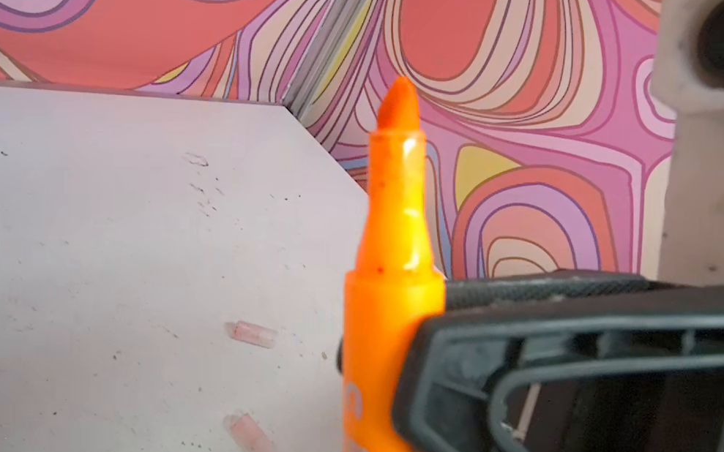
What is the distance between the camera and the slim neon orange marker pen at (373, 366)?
Around 0.062 m
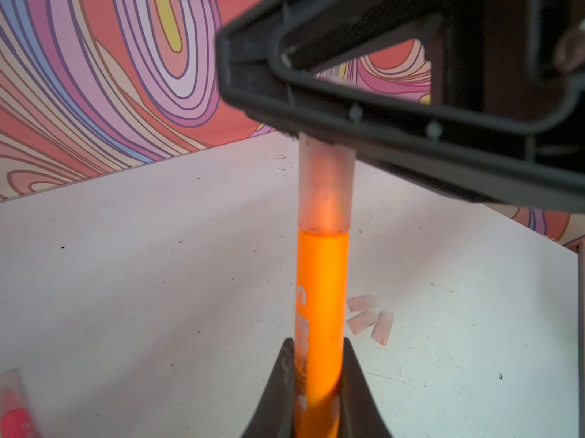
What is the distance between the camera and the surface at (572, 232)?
Around 0.466 m
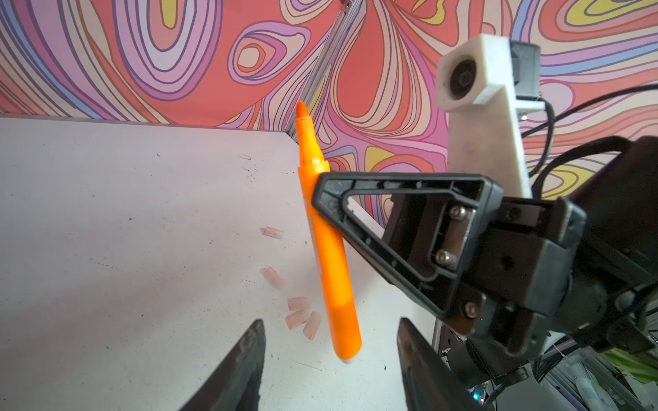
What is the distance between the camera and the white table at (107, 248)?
Around 0.282 m
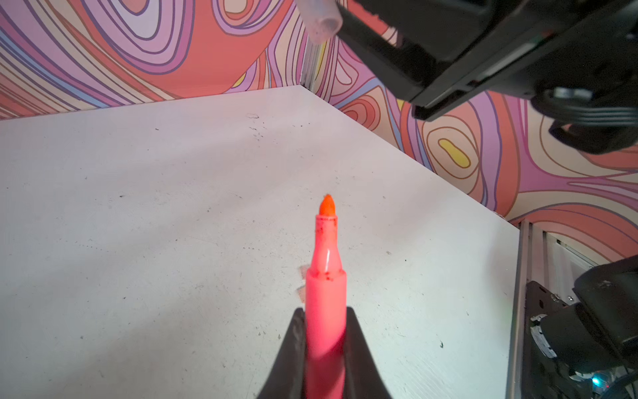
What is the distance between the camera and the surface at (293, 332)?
Around 0.070 m
